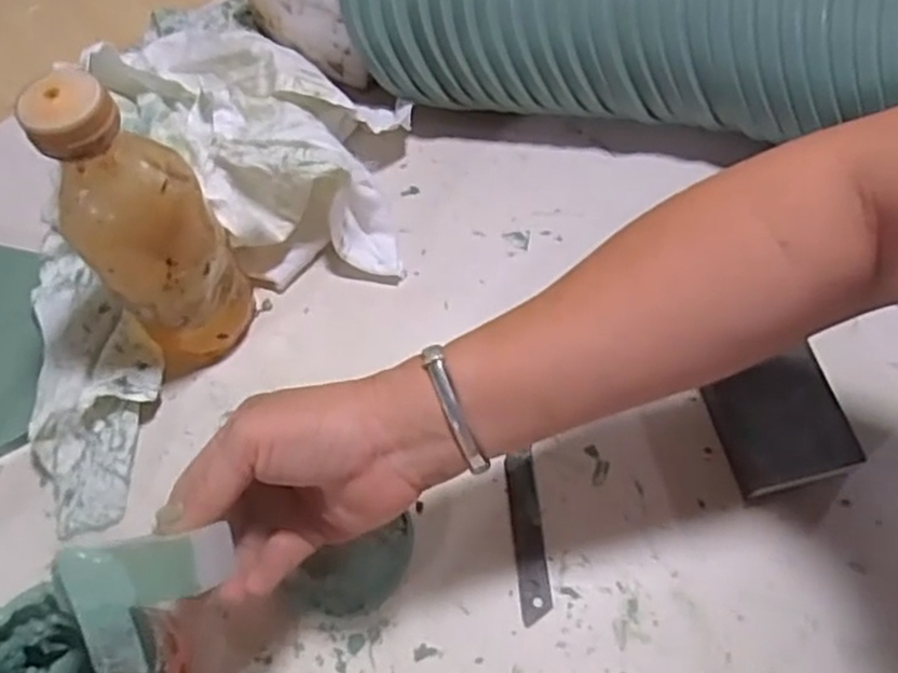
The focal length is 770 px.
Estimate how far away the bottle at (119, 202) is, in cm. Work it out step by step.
Edge pixels: (36, 79), (237, 345)
Actual size ≈ 18.5 cm
Apparent size = √((237 − 36)² + (345 − 79)²) = 333 px
Depth = focal length × actual size ÷ apparent size = 770 × 18.5 ÷ 333 = 42.8 cm
